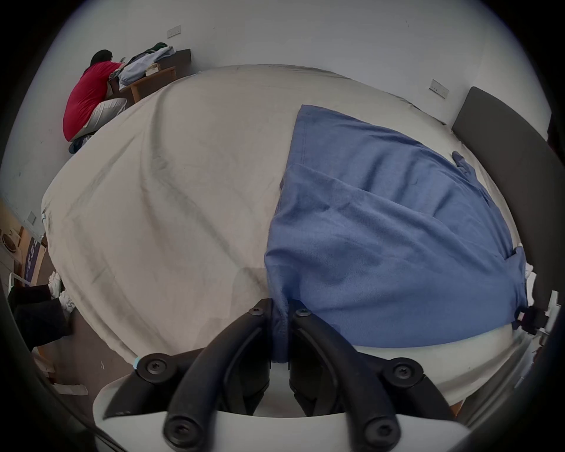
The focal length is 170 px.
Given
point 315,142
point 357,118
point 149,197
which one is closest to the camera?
point 149,197

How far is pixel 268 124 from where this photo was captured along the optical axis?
24.0cm

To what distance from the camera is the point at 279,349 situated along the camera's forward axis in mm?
83

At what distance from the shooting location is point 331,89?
1.521 feet

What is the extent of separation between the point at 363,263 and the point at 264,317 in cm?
9.2

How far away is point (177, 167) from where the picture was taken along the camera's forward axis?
0.575 ft

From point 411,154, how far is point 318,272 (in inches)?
11.08

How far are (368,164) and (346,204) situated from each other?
0.294ft

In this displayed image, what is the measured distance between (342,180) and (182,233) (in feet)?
0.565

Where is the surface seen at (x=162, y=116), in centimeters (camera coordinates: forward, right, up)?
(27.8, -29.2, 26.9)

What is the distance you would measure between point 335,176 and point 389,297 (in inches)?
5.38

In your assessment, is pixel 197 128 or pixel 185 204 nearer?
pixel 185 204

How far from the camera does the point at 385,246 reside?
0.136m

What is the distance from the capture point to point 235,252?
0.128 meters

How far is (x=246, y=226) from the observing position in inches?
5.54

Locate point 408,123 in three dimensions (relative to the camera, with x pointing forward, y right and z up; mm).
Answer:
(390, 426, 351)

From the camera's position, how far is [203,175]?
0.556 ft

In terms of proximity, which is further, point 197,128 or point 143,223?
point 197,128

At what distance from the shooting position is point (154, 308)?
9.7cm

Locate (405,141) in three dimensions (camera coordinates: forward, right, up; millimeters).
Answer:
(251, 247, 173)

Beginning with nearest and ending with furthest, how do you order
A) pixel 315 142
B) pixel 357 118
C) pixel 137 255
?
pixel 137 255 → pixel 315 142 → pixel 357 118

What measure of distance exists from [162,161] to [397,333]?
0.328 m
